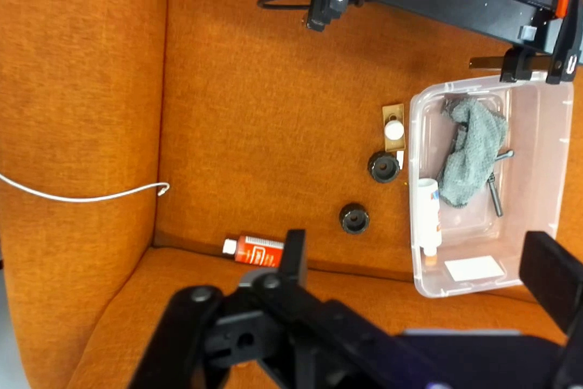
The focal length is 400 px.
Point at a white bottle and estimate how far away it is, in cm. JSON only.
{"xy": [429, 213], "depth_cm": 77.0}
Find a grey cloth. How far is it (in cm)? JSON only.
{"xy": [472, 151], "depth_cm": 74.6}
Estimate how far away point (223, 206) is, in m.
0.80
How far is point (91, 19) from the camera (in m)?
0.53
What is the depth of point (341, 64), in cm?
72.5
